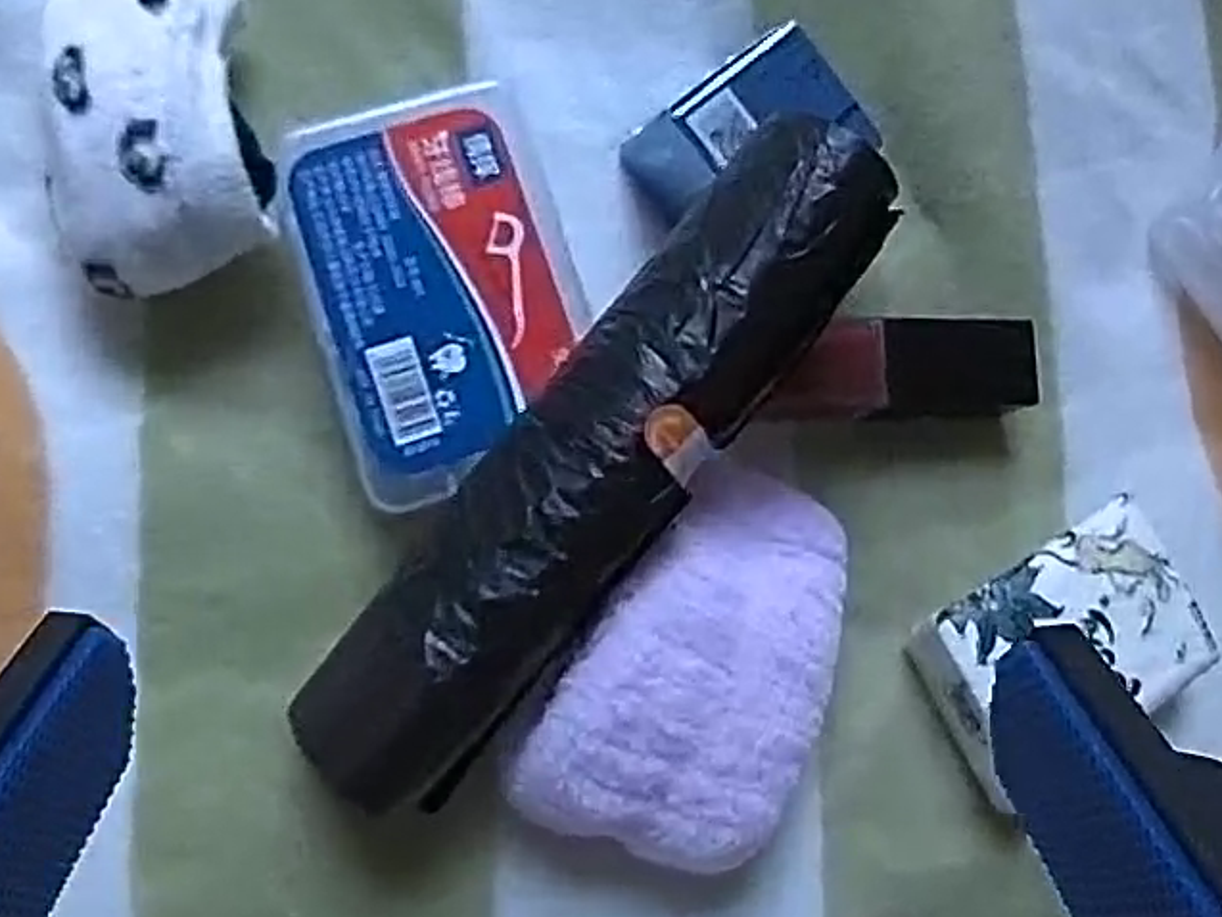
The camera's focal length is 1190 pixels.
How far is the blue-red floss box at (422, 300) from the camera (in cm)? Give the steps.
Actual size ~ 4.7 cm
Edge pixels: (317, 332), (554, 261)
Size in pixels = sqrt((554 - 317)**2 + (332 - 261)**2) = 247 px
Depth = focal length * actual size / size in pixels = 1190 * 4.7 / 247 = 22.6 cm
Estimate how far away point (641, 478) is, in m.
0.193
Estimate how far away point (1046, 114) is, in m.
0.273
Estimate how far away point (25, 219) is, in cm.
23.2
